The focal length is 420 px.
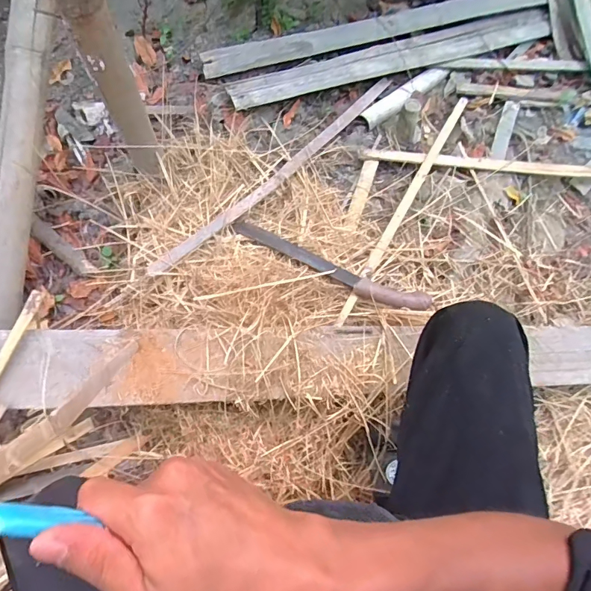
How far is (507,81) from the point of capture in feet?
3.559

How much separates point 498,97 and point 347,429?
92.2 cm

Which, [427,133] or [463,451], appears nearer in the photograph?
[463,451]

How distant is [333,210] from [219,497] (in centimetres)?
73.9

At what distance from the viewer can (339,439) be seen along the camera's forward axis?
2.203ft

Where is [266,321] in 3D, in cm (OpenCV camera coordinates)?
(-4.7, 4.1, 66.1)

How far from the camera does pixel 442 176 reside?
936 millimetres

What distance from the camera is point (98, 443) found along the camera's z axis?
0.745m

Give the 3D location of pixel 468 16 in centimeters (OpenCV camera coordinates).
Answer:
(46.8, -75.1, 112.8)

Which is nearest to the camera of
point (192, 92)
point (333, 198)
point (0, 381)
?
point (0, 381)

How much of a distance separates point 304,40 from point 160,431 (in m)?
0.950

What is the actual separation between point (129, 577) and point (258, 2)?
49.38 inches

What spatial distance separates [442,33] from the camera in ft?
3.586

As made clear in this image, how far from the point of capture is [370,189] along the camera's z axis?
926 mm

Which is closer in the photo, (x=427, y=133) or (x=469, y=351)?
(x=469, y=351)

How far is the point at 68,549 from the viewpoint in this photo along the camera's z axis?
184 millimetres

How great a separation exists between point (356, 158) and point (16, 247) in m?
0.712

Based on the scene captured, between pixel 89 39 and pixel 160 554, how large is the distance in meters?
0.642

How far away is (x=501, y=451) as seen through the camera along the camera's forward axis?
441mm

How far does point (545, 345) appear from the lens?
695mm

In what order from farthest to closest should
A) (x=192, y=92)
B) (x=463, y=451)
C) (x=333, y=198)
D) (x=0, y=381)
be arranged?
(x=192, y=92), (x=333, y=198), (x=0, y=381), (x=463, y=451)

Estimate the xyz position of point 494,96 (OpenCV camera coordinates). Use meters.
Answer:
(0.506, -0.506, 1.064)

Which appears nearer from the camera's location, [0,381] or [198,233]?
[0,381]
